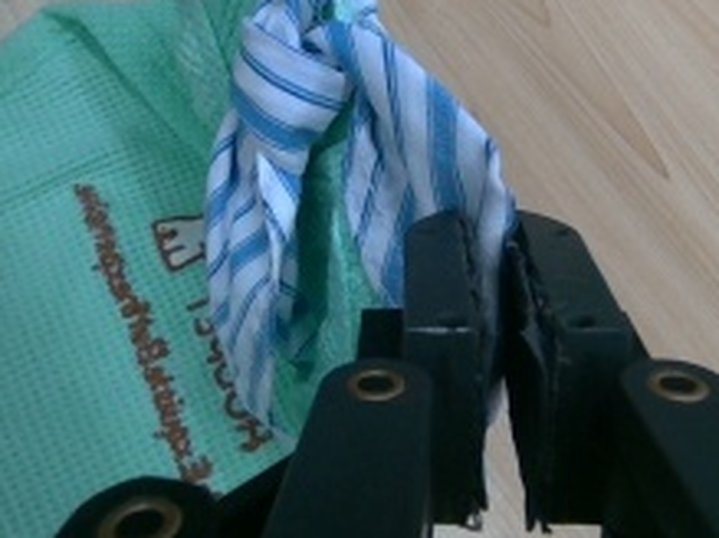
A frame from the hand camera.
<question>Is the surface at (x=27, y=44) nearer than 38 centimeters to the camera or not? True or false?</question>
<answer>true</answer>
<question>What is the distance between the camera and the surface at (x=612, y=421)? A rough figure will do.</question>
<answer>I'd estimate 7 centimeters.</answer>
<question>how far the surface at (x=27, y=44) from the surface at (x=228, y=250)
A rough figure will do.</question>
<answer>I get 15 centimeters.</answer>
